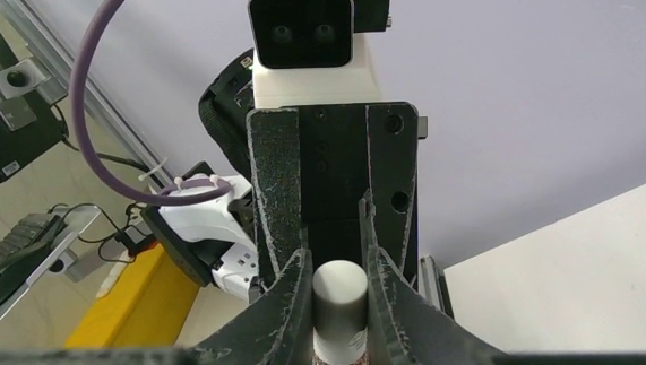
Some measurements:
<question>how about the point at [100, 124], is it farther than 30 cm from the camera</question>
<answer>Yep</answer>
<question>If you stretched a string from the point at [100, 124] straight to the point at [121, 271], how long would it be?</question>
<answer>258.3 cm</answer>
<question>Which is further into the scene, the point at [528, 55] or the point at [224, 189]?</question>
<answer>The point at [528, 55]</answer>
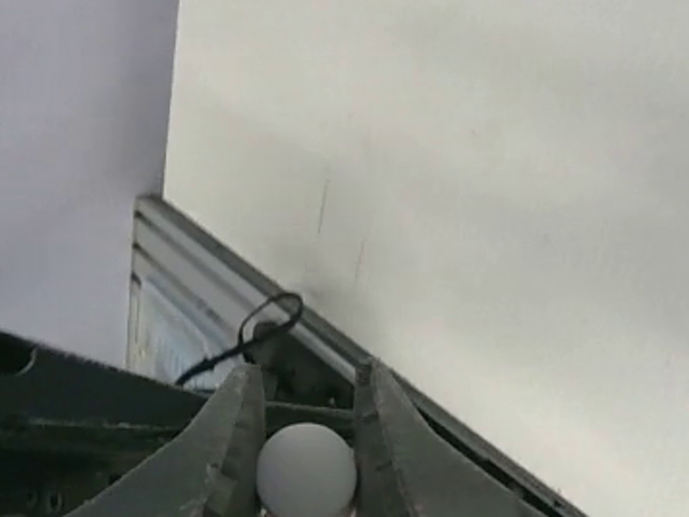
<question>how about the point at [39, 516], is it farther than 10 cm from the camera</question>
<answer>Yep</answer>
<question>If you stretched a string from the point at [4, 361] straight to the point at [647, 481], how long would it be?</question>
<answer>27.3 cm</answer>
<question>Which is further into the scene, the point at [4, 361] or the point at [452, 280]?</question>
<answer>The point at [452, 280]</answer>
